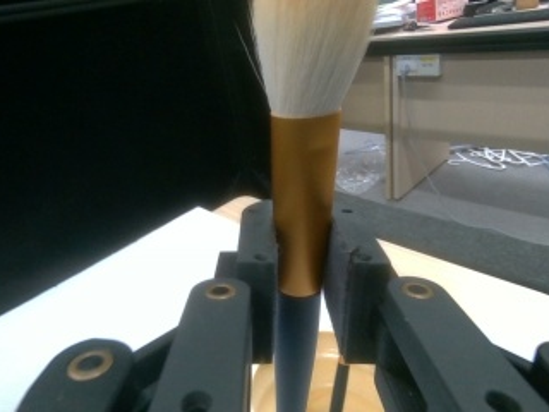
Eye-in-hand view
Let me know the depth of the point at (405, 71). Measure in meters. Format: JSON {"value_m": 1.561}
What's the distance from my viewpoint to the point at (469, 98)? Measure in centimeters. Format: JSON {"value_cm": 145.0}
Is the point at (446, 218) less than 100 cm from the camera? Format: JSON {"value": false}
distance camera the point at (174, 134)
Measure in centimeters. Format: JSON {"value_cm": 120.7}
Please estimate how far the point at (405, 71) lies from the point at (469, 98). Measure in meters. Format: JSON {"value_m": 0.274}
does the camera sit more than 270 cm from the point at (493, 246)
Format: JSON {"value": false}
